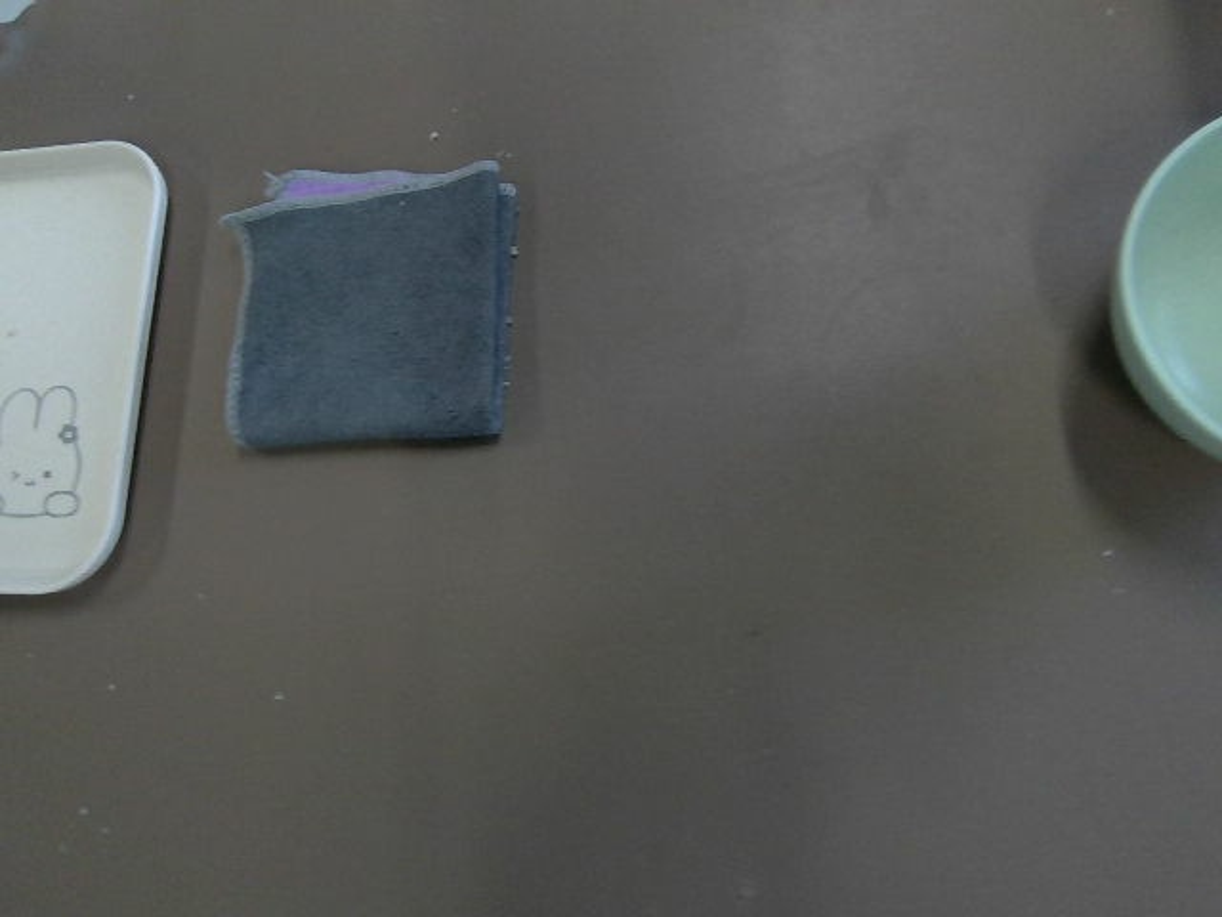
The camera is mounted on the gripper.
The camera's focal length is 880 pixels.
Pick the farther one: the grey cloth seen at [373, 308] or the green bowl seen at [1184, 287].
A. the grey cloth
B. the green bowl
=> A
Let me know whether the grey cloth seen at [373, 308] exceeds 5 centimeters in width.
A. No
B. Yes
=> B
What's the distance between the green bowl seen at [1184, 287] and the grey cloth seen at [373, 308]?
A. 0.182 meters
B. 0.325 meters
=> B
